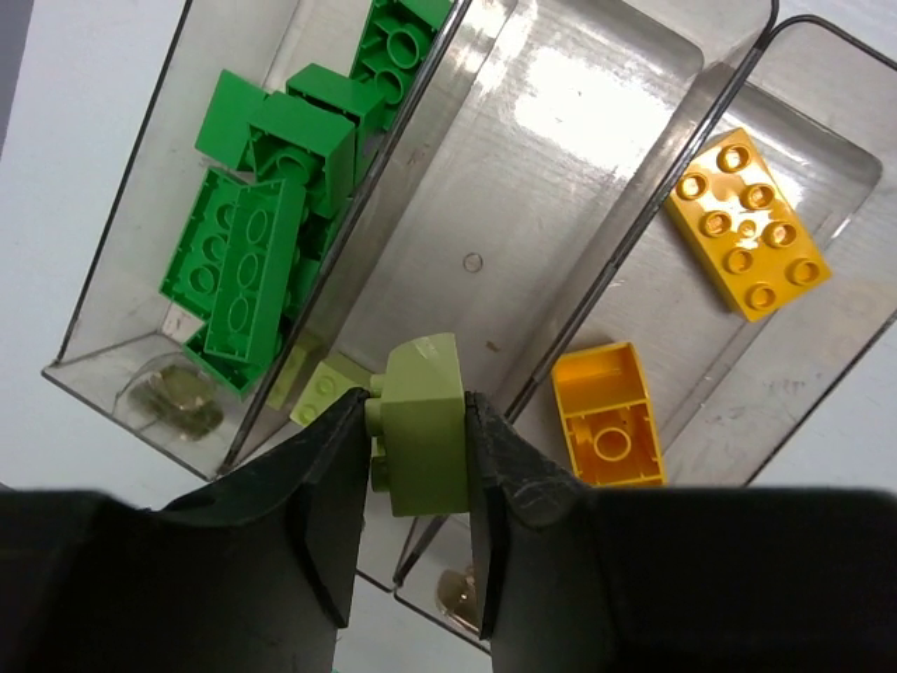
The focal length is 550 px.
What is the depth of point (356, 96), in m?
0.20
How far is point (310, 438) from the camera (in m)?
0.11
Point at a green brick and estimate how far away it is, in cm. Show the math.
Pixel: (303, 143)
Opposite edges: (287, 176), (329, 111)
Size in pixels = √((329 − 287)² + (176 − 111)²) = 77 px
Physical size ≈ 2.8 cm
Depth = focal length × physical size / size in pixels = 550 × 2.8 / 77 = 20.0 cm
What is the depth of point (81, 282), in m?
0.27
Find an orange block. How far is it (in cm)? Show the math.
Pixel: (599, 382)
Opposite edges: (565, 429), (650, 411)
Size in pixels = √((650 − 565)² + (429 − 411)²) = 87 px
Physical size ≈ 3.1 cm
Depth = focal length × physical size / size in pixels = 550 × 3.1 / 87 = 19.6 cm
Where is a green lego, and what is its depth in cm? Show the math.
Pixel: (222, 139)
Opposite edges: (221, 162), (249, 82)
Size in pixels = √((249 − 221)² + (162 − 82)²) = 85 px
Physical size ≈ 3.1 cm
Depth = focal length × physical size / size in pixels = 550 × 3.1 / 85 = 20.1 cm
